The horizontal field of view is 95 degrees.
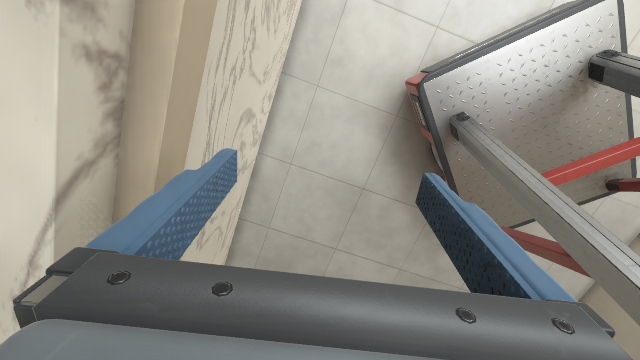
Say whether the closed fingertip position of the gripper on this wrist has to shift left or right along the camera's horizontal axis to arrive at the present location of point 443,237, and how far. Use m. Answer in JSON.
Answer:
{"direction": "right", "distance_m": 0.061}

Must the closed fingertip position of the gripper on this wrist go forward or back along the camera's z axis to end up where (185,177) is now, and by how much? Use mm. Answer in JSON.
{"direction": "back", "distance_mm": 59}

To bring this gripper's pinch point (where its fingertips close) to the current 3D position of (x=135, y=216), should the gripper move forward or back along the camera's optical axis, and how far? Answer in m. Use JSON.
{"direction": "back", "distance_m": 0.096}

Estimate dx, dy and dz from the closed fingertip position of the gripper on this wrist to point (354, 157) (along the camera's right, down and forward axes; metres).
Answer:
(0.123, -0.082, 0.899)

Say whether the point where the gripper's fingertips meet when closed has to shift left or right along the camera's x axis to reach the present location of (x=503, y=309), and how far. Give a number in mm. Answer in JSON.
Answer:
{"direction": "right", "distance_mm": 40}

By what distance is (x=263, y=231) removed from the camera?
1236mm

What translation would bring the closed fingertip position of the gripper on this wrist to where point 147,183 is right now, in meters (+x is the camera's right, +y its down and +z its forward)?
(-0.147, 0.005, 0.033)

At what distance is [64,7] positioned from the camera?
0.477 ft

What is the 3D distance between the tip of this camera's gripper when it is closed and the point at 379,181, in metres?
0.96

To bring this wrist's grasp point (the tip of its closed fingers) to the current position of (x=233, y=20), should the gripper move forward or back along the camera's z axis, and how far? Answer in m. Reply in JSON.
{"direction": "forward", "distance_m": 0.175}

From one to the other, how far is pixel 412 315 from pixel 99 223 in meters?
0.26

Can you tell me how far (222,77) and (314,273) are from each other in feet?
3.49

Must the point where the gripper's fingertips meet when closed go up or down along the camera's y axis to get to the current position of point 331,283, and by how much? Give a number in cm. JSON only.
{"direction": "down", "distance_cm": 2.9}

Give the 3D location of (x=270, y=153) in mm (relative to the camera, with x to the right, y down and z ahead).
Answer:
(-186, -99, 1107)

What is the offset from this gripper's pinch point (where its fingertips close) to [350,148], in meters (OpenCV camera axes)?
(0.107, -0.115, 0.886)

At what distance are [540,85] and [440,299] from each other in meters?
0.99

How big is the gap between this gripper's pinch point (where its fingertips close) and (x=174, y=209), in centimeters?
11.0

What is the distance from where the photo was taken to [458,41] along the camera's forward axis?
95.4cm

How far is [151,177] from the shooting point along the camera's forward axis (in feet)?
0.79

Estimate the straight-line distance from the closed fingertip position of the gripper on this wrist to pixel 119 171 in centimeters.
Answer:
17.0
